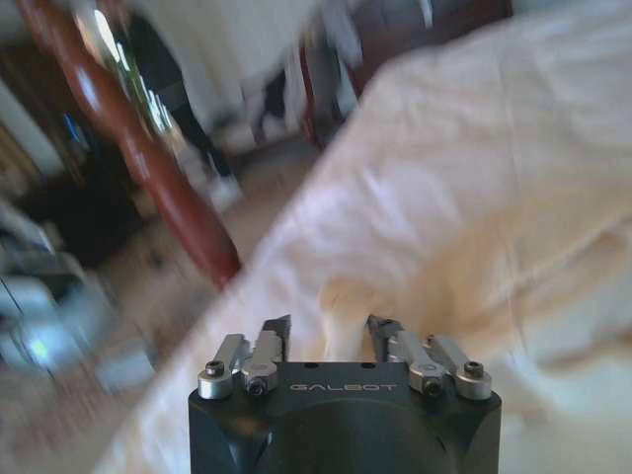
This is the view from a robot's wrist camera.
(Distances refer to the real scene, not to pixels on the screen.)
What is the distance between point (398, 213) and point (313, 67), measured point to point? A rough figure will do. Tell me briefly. I get 257 centimetres.
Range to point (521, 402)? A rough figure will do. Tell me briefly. I'd estimate 26 centimetres.
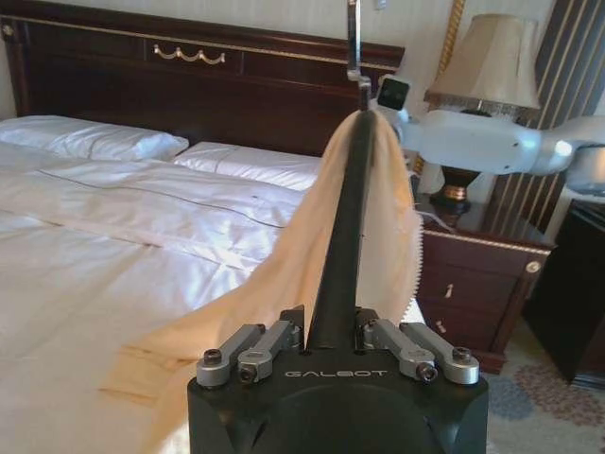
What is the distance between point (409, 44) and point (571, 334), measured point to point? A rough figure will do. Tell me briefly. I get 147 centimetres.
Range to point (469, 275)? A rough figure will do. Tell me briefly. I'd estimate 143 centimetres.
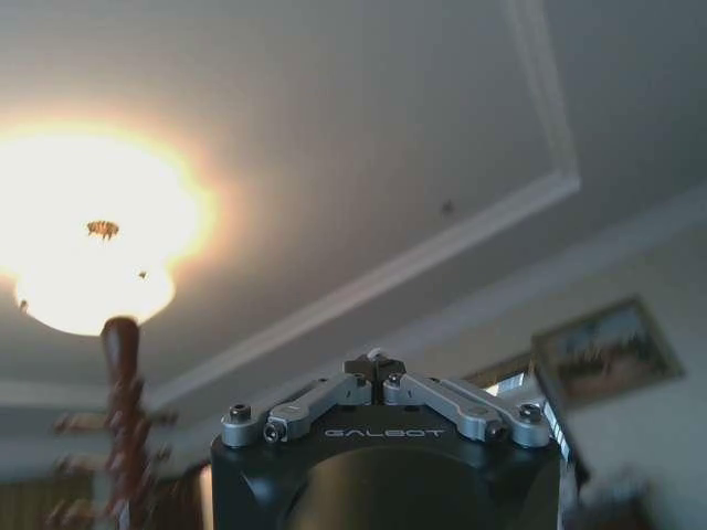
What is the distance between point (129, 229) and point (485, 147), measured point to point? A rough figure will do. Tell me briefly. I get 183 centimetres.
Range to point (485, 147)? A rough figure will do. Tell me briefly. I'd estimate 225 centimetres.
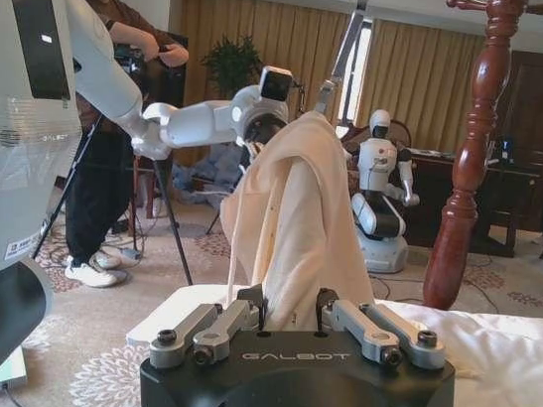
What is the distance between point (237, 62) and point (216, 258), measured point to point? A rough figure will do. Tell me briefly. I get 266 centimetres.
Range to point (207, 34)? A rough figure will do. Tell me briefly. I'd estimate 477 centimetres.
